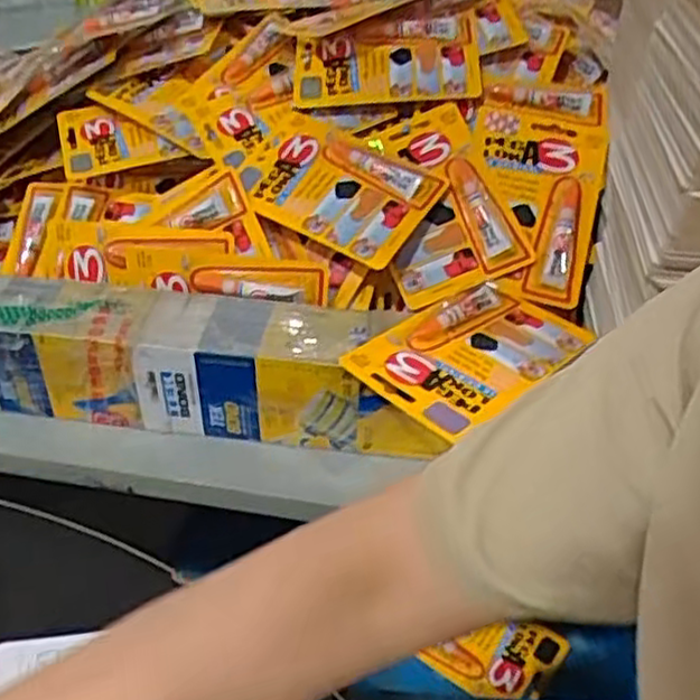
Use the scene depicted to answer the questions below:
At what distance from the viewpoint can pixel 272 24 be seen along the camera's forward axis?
2.719ft

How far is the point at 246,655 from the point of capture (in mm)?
348

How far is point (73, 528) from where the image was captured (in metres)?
0.574

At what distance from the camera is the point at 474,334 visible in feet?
1.987

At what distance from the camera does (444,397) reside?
1.793ft

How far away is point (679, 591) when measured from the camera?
276mm

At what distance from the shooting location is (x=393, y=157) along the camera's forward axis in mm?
693

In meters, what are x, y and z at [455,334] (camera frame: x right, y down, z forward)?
(0.079, -0.012, 0.604)

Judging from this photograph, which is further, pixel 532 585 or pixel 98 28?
pixel 98 28

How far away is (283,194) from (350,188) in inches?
2.24

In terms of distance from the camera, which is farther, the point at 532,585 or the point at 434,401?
the point at 434,401

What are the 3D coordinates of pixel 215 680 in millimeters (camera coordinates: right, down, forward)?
(-57, 139, 346)

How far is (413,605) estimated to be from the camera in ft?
1.143

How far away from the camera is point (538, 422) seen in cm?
31.1

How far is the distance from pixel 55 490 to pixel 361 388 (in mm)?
259

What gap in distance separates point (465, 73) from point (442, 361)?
0.303 meters

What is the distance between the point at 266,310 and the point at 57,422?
0.191 m

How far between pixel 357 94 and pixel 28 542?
18.42 inches

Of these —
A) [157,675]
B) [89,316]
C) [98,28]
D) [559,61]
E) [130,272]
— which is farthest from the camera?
[98,28]

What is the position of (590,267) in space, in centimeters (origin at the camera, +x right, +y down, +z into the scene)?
(20.0, -6.9, 66.7)

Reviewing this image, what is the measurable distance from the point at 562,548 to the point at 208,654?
158mm

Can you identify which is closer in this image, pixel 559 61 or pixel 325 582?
pixel 325 582

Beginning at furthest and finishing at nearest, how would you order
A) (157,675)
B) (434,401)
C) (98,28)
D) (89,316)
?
(98,28), (89,316), (434,401), (157,675)
